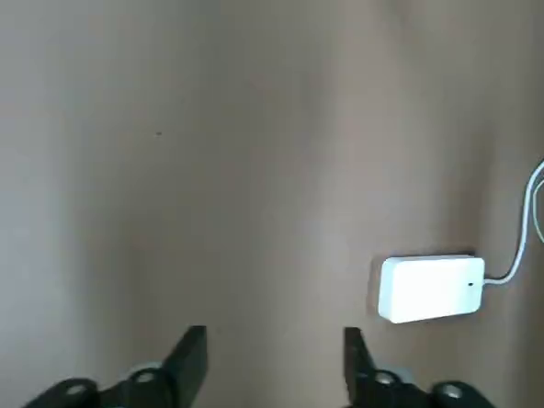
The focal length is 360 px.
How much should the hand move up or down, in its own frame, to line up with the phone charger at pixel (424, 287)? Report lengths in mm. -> The gripper's vertical error to the phone charger at pixel (424, 287), expressed in its own frame, is 79 millimetres down.
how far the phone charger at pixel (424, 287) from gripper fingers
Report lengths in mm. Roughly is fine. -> The fingertips are 393 millimetres from the phone charger at pixel (424, 287).
